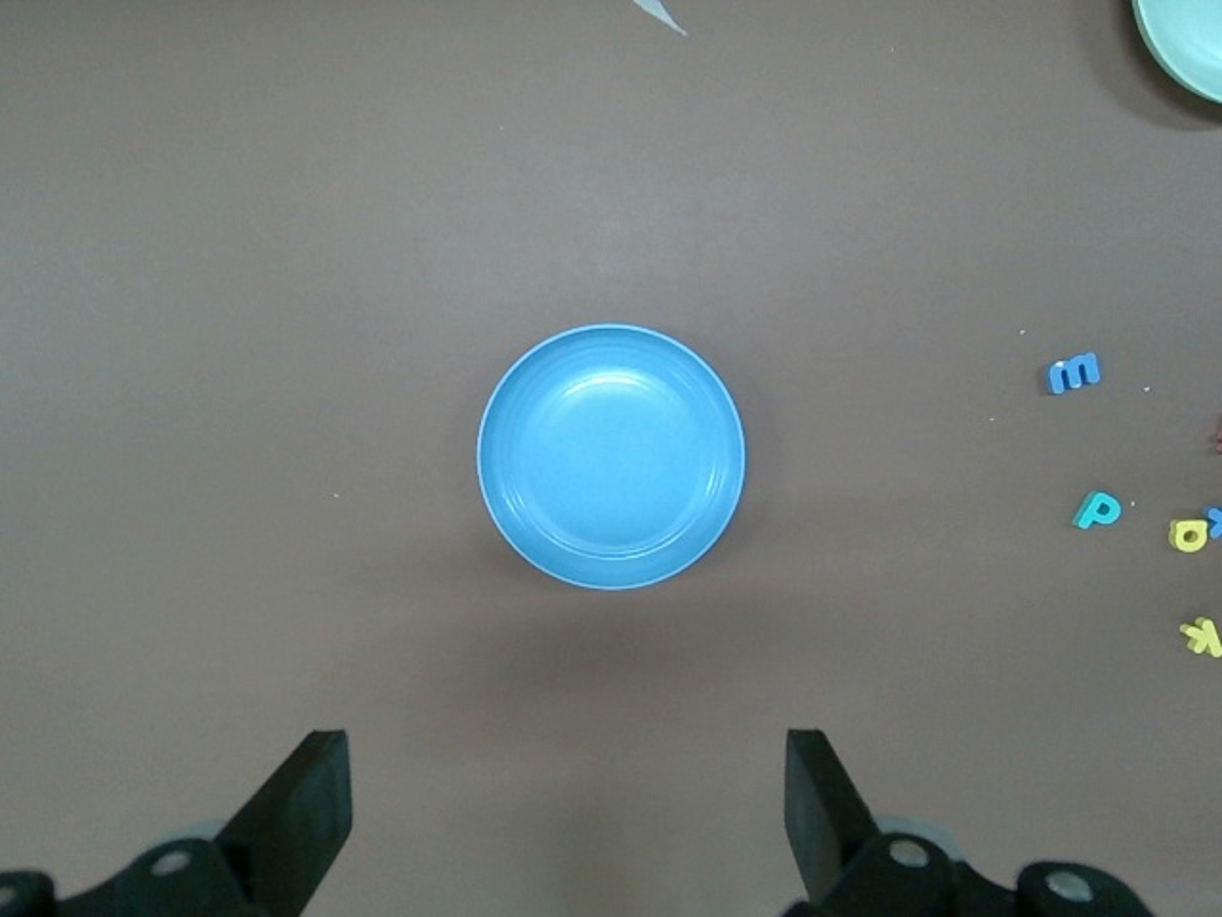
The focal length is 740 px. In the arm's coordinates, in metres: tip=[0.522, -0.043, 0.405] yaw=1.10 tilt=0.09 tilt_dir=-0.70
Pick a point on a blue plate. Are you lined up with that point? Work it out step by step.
Blue plate: pixel (613, 449)
Where the gripper would land: (613, 457)
Offset right in the picture ≈ 0.000 m
Offset up in the picture ≈ 0.007 m
Picture right, in the arm's axes = (cos(yaw), sin(yaw)) = (cos(1.10), sin(1.10)) = (0.454, 0.891)
Picture up, in the arm's axes = (-sin(yaw), cos(yaw)) = (-0.891, 0.454)
Move = offset right × picture right + offset up × picture up = 0.000 × (0.454, 0.891) + 0.007 × (-0.891, 0.454) = (-0.006, 0.003) m
Target = tip + move = (0.522, -0.043) + (-0.006, 0.003) = (0.516, -0.040) m
Length of the move = √((-0.006)² + 0.003²) = 0.007 m
Lined up (within 0.02 m)? 0.007 < 0.02, so yes
